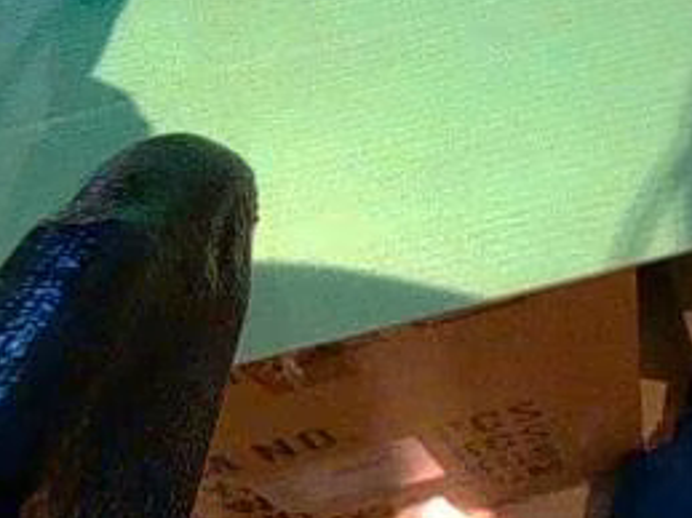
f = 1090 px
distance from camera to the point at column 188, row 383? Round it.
Approx. 9 cm.

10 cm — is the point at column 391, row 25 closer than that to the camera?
No.

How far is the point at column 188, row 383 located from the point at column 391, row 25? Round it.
Approx. 24 cm.

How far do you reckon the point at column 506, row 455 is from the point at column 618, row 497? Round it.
Approx. 16 cm.

